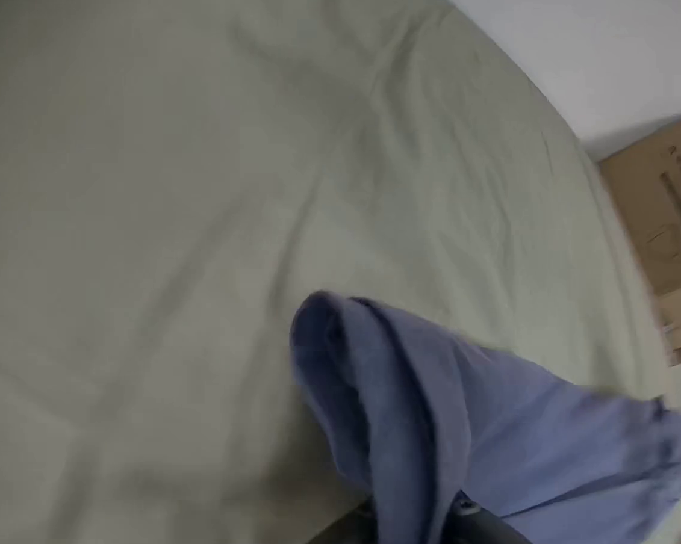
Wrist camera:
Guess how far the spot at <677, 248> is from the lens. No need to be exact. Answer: Approx. 66 centimeters.
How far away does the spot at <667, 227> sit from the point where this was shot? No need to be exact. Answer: Approx. 71 centimeters.
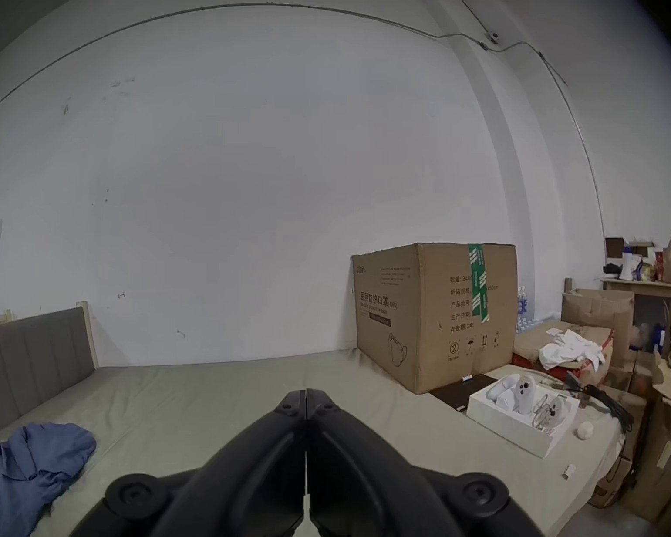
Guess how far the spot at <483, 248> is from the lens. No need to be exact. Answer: Approx. 82 centimeters.
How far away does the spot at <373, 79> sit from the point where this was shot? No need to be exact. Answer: Approx. 142 centimeters.
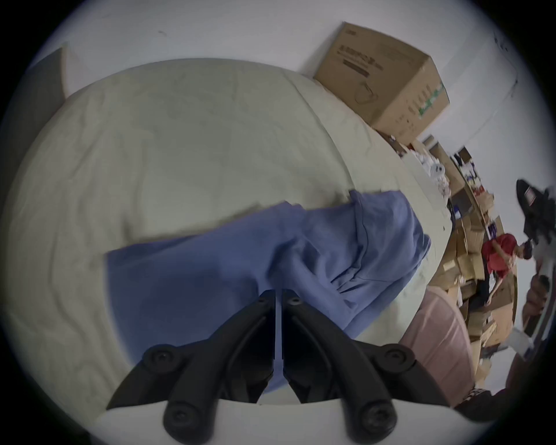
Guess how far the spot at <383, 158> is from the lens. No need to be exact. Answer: Approx. 43 centimeters.
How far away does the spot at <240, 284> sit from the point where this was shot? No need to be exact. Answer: Approx. 14 centimeters.
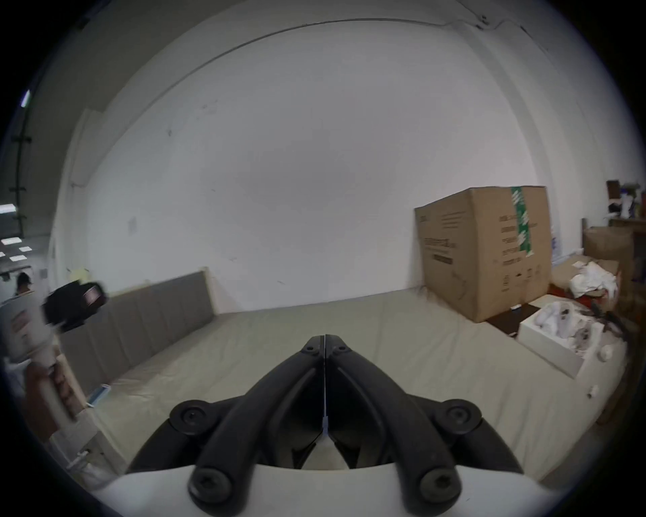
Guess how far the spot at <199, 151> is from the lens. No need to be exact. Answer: Approx. 123 centimeters.
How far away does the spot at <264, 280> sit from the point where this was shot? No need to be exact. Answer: Approx. 126 centimeters.
